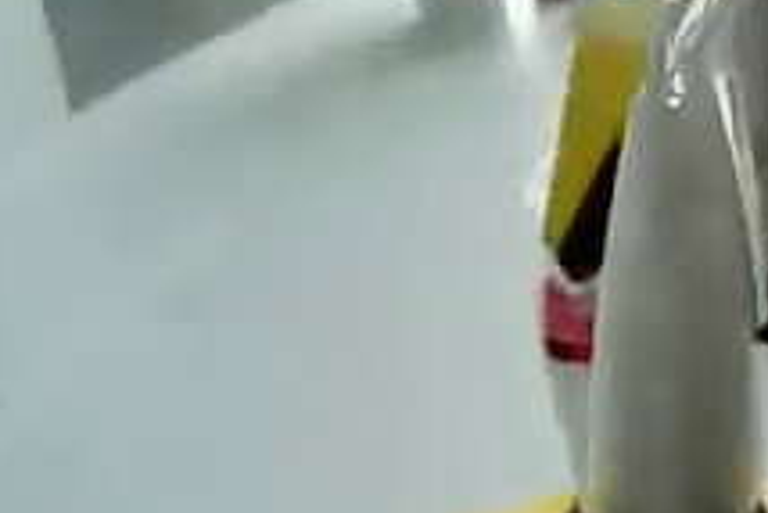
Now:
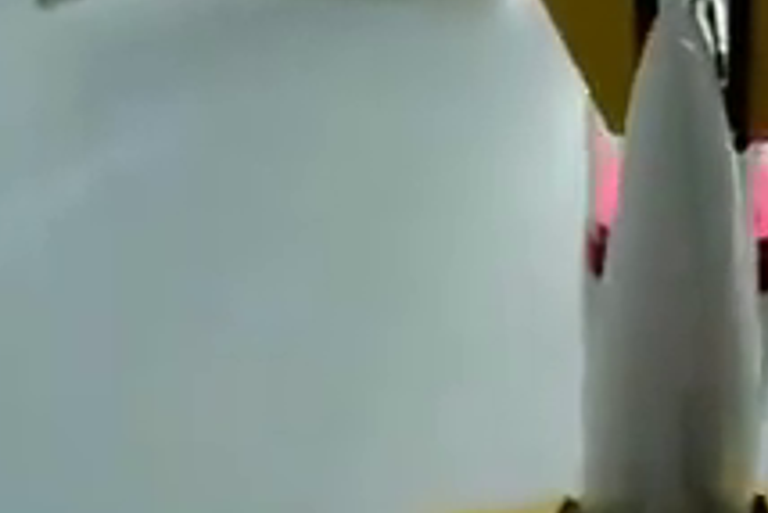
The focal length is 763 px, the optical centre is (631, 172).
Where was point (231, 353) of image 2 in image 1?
[307, 418]
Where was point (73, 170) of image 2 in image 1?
[142, 271]
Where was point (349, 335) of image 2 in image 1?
[402, 392]
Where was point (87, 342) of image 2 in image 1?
[185, 423]
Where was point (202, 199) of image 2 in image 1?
[263, 286]
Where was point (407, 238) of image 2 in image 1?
[441, 303]
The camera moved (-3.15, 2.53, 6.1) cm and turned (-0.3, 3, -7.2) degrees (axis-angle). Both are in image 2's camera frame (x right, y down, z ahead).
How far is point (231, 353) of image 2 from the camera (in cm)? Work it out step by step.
In image 1: (307, 418)
Lens distortion: too large to triangulate
Estimated depth ~ 27.4 cm
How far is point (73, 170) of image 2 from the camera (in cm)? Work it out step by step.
In image 1: (142, 271)
Lens distortion: too large to triangulate
Estimated depth ~ 40.5 cm
